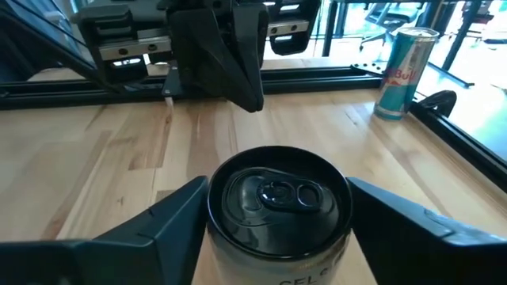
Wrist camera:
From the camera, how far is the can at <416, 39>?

35.0 cm

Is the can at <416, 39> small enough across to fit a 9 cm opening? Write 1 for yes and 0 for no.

1

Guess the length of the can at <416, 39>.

13.9 cm

